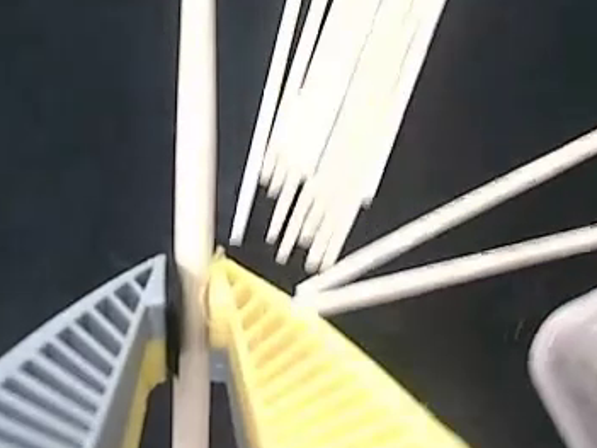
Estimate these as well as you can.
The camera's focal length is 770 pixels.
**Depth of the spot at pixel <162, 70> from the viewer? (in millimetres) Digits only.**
291

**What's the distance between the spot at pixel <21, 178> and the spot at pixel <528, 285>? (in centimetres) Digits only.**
19.4

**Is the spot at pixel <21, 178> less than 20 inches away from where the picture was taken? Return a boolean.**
True

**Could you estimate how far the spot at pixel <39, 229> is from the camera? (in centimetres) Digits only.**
29.0

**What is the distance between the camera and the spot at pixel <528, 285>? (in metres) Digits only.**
0.296

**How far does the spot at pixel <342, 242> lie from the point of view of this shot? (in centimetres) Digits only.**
29.1

